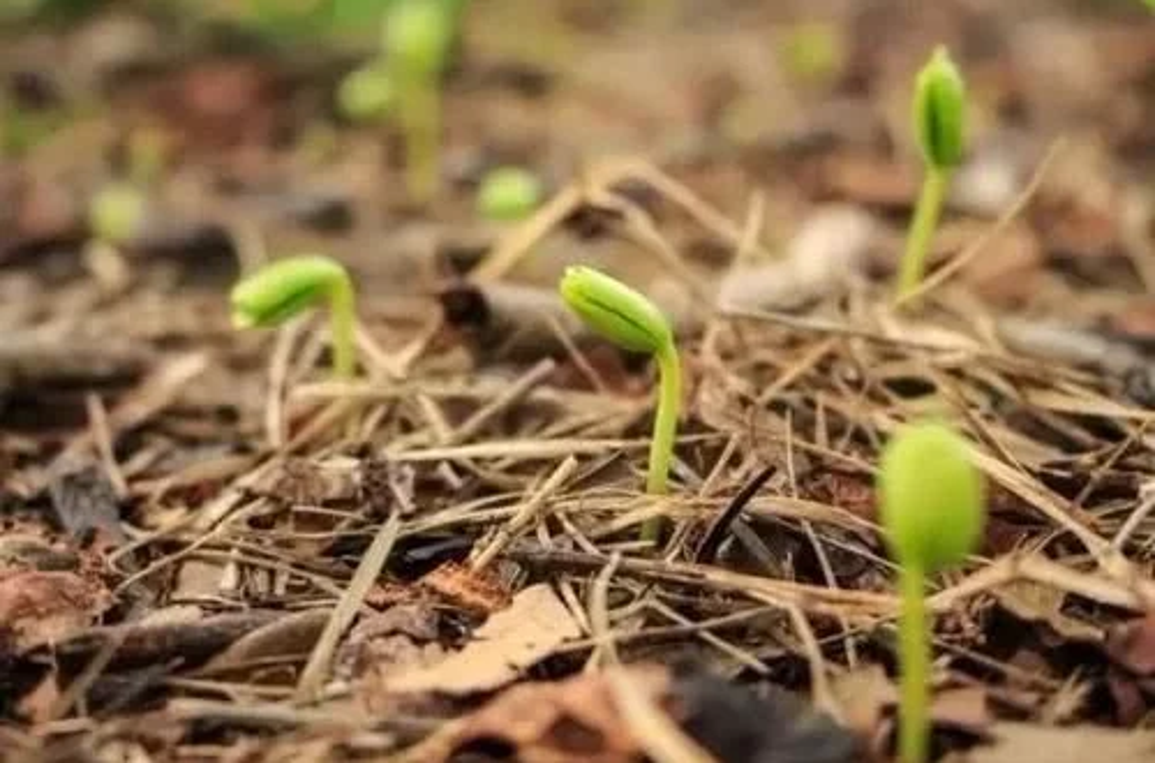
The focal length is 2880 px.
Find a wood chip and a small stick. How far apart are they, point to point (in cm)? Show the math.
Wood chip: at (500, 648), depth ~ 36.5 cm
Small stick: at (347, 609), depth ~ 37.7 cm
Difference across the image ~ 2.1 cm
Depth difference = 37.7 - 36.5 = 1.2 cm
Distance = sqrt(difference across the image**2 + depth difference**2) = sqrt(2.1**2 + 1.2**2) = 2.4 cm
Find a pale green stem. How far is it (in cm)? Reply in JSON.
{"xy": [664, 431], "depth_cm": 39.3}
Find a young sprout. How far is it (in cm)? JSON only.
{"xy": [634, 336], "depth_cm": 39.1}
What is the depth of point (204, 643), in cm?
37.1
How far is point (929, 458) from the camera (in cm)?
33.6
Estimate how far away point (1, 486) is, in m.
0.440
